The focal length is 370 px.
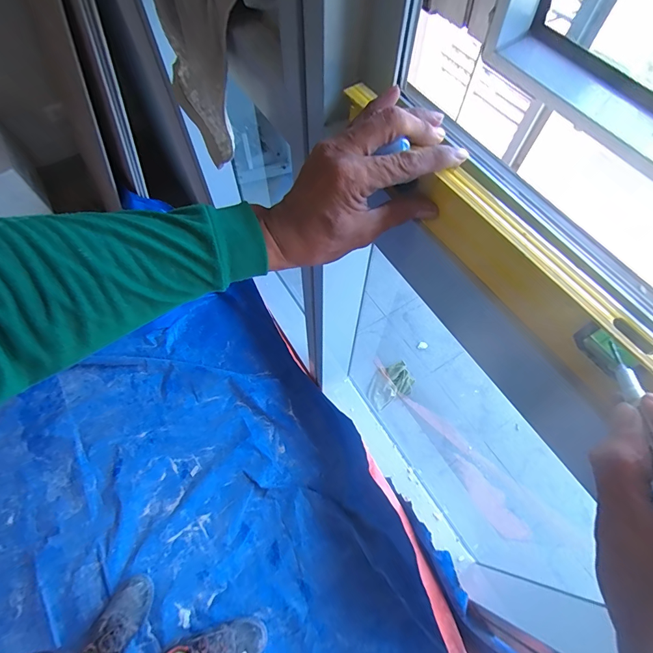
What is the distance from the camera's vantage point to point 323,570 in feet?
3.63

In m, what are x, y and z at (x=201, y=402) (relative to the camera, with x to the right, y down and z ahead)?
(-0.444, 0.269, 1.324)

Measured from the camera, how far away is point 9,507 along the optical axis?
117.5 cm

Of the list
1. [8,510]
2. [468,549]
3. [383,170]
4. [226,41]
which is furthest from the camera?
[8,510]

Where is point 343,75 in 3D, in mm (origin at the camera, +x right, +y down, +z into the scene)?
(16, -236, 350)

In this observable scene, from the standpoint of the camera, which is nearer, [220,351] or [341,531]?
[341,531]

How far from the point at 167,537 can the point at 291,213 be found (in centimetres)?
121.0

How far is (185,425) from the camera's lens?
1.29 m

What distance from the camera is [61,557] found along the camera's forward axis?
44.24 inches

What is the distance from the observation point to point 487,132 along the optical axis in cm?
155.0

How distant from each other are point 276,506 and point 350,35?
3.984 feet

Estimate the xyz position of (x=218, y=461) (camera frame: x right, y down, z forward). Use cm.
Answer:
(-36.1, 44.9, 124.2)

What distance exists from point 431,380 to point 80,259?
132.9 centimetres

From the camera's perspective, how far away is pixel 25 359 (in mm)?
265

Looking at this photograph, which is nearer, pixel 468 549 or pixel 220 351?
pixel 468 549

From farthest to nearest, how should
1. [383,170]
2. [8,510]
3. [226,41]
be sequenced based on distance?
[8,510], [226,41], [383,170]

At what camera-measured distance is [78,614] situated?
1.07 metres

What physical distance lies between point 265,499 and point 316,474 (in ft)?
0.59

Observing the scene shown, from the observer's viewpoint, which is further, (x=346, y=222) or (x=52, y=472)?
(x=52, y=472)

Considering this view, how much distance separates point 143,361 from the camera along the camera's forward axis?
1.38 meters

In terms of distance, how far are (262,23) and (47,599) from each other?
1495mm

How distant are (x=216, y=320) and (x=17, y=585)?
98.1 centimetres

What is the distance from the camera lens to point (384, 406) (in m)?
1.34
